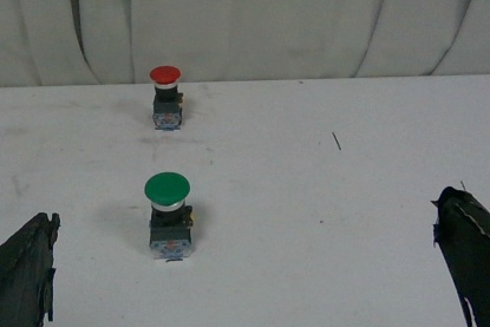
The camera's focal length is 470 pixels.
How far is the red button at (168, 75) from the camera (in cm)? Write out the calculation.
Physical span: about 3.6 cm
Edges: (150, 75), (180, 75)
Span in pixels = 180 - 150 = 30 px
Distance from the camera = focal length * physical span / span in pixels = 470 * 3.6 / 30 = 56.4 cm
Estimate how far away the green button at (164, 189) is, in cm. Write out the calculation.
Physical span: about 3.7 cm
Edges: (144, 189), (189, 189)
Span in pixels = 189 - 144 = 45 px
Distance from the camera = focal length * physical span / span in pixels = 470 * 3.7 / 45 = 38.6 cm
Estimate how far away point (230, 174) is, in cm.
52.6
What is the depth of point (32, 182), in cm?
52.4
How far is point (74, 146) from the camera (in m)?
0.581
